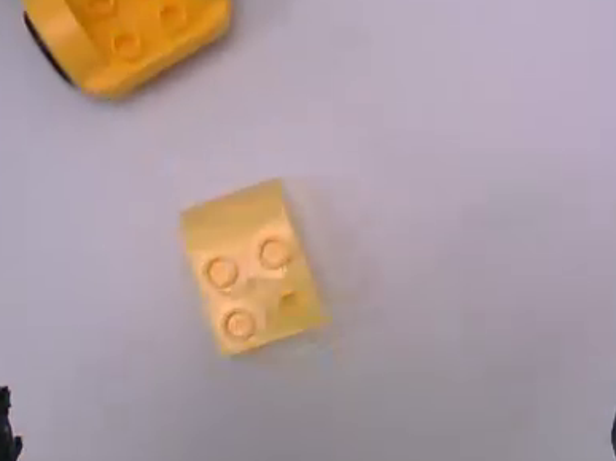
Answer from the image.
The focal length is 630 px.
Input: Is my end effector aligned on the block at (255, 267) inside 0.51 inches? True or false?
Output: False.
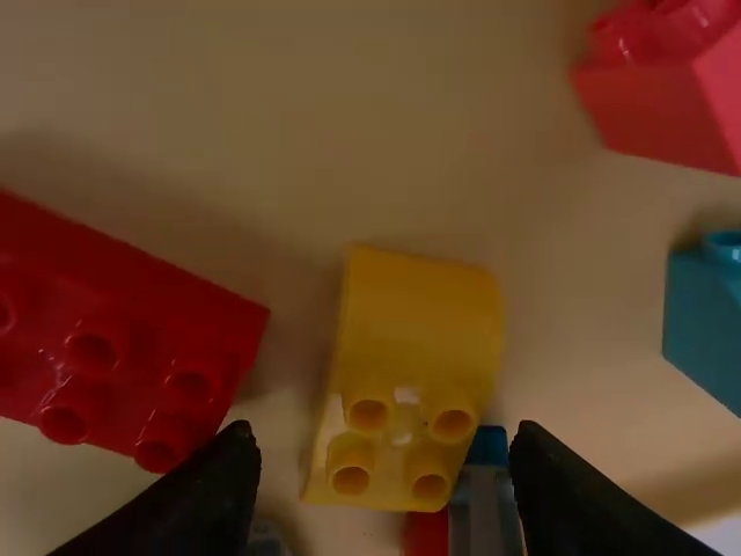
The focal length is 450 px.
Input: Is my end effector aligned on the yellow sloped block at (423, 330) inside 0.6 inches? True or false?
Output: False.
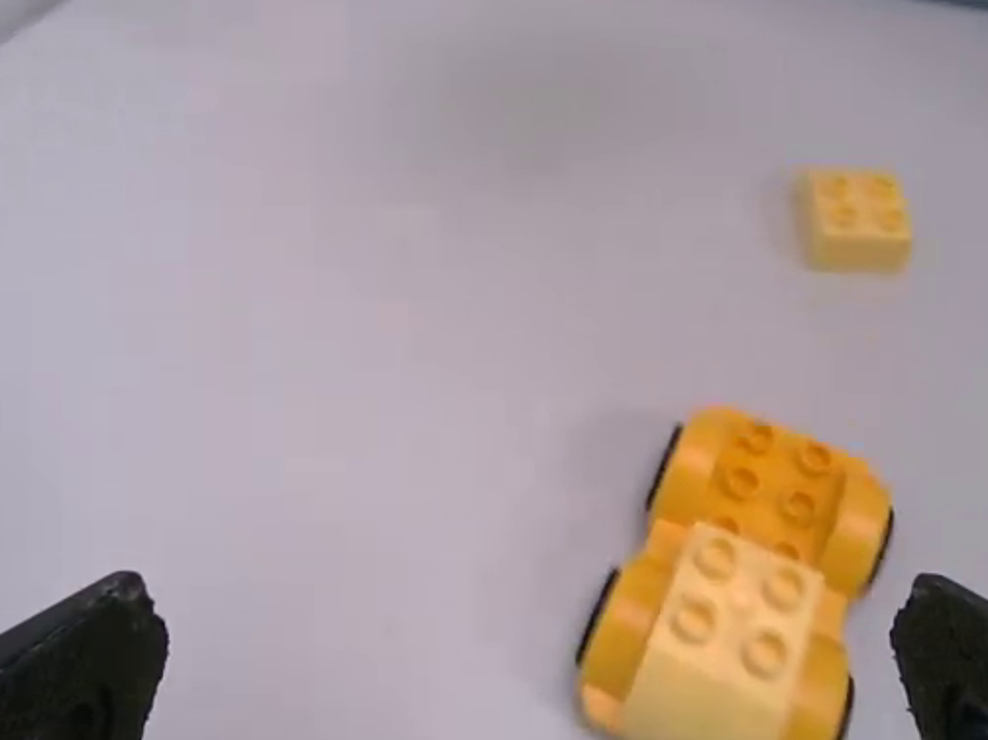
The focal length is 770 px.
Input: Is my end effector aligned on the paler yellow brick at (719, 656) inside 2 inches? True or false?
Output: False.
